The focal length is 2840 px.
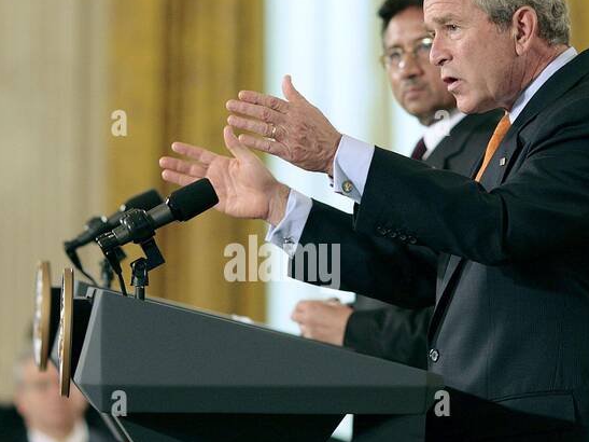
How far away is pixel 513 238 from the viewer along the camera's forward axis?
3.78 meters

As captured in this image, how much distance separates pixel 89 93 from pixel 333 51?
1.21 metres

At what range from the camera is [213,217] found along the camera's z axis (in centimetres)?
1329

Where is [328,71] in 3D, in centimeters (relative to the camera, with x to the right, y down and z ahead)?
(16, -71, 1353)

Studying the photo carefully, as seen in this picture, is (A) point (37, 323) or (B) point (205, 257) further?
(B) point (205, 257)

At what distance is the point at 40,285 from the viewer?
13.2 feet

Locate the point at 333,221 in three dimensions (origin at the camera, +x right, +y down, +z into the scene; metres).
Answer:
(0.06, 0.00, 4.47)

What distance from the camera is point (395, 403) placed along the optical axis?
3.76m

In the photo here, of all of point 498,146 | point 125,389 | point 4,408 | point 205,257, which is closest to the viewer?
point 125,389

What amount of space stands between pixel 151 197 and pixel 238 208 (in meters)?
0.17

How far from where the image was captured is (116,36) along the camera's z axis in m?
13.5

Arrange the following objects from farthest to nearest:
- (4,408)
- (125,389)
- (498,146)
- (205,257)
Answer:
1. (205,257)
2. (4,408)
3. (498,146)
4. (125,389)

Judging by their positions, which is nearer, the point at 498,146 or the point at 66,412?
the point at 498,146

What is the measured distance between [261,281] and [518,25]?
9.46 meters

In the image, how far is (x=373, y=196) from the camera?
12.7 feet

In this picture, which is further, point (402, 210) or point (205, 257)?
point (205, 257)

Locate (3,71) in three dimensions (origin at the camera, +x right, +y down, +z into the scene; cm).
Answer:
(-141, -72, 1378)

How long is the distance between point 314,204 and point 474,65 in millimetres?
428

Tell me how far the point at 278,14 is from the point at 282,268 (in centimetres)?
152

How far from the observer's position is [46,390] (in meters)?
8.48

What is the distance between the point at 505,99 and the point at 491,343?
43cm

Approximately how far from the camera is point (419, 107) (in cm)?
574

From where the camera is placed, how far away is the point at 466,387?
402 cm
